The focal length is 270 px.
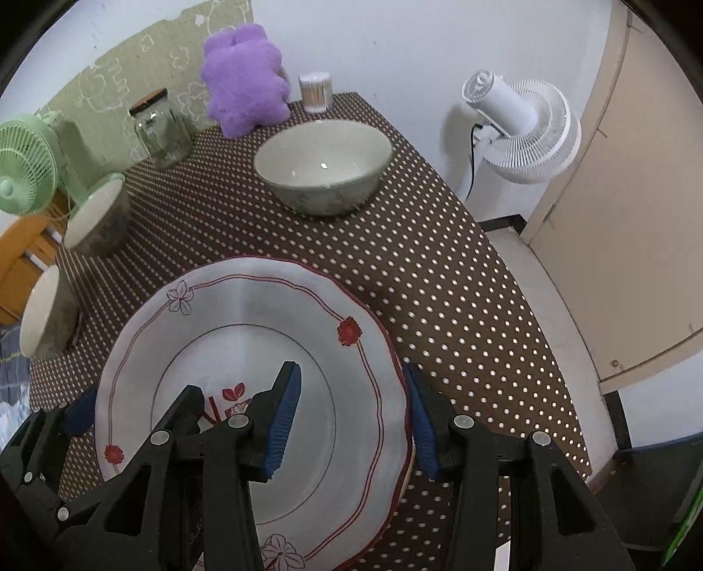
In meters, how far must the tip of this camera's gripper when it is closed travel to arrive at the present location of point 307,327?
0.032

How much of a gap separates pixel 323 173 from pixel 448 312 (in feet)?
0.621

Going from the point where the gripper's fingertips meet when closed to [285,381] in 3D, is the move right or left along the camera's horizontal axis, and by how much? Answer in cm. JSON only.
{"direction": "left", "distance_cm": 2.6}

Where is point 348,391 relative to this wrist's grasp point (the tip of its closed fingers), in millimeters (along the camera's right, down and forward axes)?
(-2, 5, -11)

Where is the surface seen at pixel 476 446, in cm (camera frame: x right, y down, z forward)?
(3.6, 4.2, 6.4)

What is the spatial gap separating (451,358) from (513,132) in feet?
1.780

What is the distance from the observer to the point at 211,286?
0.470 ft

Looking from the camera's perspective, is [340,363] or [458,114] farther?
[458,114]

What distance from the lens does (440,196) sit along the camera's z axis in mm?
279

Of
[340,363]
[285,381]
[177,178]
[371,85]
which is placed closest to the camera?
[285,381]

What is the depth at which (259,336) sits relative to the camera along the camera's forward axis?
14.5cm

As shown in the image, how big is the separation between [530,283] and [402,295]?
3.740 feet

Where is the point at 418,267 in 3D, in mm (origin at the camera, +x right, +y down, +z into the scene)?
(62, -30, 237)

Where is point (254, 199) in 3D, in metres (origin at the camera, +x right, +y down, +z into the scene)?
(-0.111, -0.118, 0.289)

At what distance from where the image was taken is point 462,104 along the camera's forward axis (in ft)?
1.748

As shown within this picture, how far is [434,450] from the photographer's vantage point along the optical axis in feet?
0.224

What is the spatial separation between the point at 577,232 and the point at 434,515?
1.177 meters

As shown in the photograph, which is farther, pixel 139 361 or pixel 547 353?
pixel 547 353

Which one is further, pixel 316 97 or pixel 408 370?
pixel 316 97

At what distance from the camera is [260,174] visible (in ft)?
0.669

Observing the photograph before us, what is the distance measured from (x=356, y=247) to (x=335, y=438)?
176 mm

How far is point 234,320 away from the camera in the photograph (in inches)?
5.79

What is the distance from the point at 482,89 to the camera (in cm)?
36.1

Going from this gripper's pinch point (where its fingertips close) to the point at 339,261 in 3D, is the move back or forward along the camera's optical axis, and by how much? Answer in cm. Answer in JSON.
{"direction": "forward", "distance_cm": 11.1}

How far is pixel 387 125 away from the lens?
36.2cm

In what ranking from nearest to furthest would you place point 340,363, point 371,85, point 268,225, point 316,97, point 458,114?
point 340,363 < point 268,225 < point 316,97 < point 371,85 < point 458,114

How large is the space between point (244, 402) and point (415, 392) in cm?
9.1
